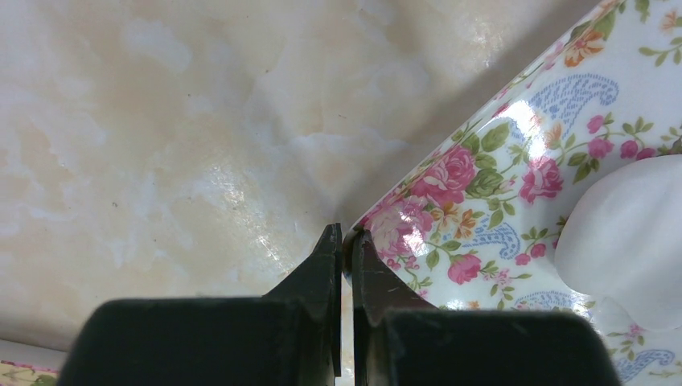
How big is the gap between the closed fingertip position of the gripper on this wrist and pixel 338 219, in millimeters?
9

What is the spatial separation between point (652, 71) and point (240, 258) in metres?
0.181

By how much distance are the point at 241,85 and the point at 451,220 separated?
102 millimetres

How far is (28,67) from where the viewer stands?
0.130 m

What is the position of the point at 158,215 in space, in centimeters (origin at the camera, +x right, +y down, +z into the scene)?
(-8.2, 1.0, 15.1)

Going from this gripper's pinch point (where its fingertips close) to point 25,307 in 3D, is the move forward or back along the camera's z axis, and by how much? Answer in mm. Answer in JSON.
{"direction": "forward", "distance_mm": 22}

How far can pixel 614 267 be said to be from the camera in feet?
0.490

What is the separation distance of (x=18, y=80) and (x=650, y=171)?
24.7cm

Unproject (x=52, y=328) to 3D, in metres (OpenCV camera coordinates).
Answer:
(-0.150, 0.069, 0.176)

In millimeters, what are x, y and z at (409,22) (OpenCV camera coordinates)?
(22, -60, 122)

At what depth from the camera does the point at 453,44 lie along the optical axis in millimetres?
125

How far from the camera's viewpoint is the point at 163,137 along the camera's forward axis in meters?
0.139

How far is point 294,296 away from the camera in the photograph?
0.078 m

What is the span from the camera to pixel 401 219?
15.0 centimetres

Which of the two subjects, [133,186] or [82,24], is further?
[133,186]

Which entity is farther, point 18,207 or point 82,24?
point 18,207

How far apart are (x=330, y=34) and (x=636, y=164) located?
129 mm

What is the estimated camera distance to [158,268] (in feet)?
0.530

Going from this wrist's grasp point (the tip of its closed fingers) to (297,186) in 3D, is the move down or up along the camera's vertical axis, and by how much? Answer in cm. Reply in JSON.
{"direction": "up", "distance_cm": 2.2}

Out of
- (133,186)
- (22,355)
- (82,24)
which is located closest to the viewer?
(82,24)

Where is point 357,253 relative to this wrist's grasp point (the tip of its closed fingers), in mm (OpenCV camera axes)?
(3, 0, -38)

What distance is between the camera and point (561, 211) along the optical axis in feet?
0.483

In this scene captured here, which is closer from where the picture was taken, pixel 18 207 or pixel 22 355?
pixel 18 207

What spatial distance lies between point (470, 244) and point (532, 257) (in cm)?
3.0

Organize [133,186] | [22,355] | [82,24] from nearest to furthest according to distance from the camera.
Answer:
[82,24] < [133,186] < [22,355]

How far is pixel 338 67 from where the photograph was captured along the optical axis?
5.05 inches

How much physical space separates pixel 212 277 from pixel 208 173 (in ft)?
0.170
